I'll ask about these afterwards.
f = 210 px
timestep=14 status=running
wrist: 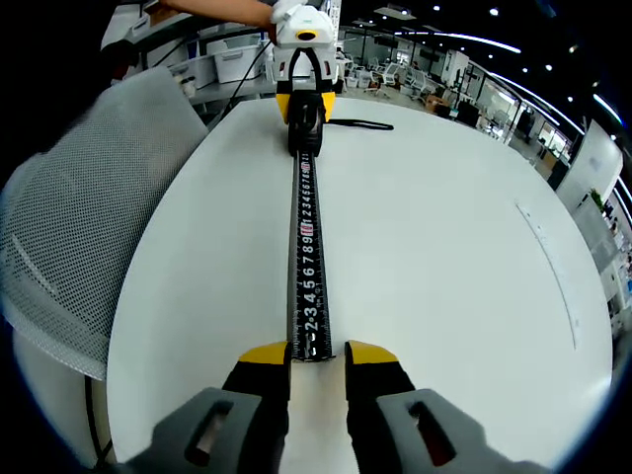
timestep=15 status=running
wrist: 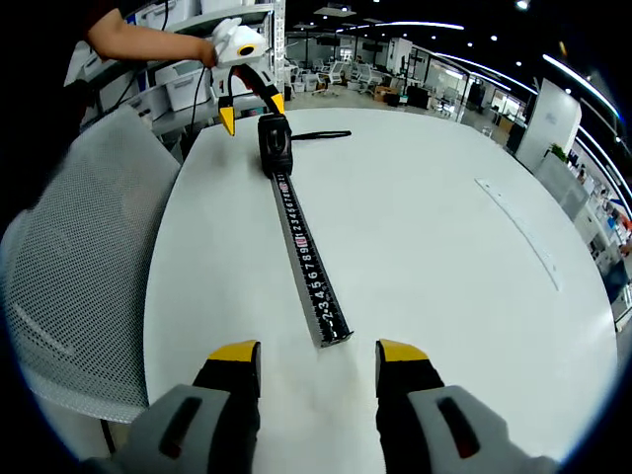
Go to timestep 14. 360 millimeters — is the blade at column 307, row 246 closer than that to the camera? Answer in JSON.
{"result": true}
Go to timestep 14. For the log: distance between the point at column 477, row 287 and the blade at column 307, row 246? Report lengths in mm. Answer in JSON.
{"result_mm": 170}
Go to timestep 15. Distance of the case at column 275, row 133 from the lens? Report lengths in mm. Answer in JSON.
{"result_mm": 254}
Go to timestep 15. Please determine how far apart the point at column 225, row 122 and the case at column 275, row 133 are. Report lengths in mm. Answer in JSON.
{"result_mm": 99}
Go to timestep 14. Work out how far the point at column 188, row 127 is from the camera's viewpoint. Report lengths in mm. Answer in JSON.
{"result_mm": 284}
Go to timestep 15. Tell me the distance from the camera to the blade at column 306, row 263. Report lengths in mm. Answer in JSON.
{"result_mm": 195}
